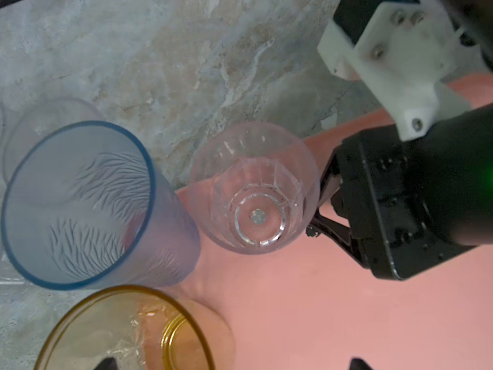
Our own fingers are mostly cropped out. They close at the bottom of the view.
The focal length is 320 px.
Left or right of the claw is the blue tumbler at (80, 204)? Left.
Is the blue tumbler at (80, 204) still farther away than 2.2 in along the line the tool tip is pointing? Yes.
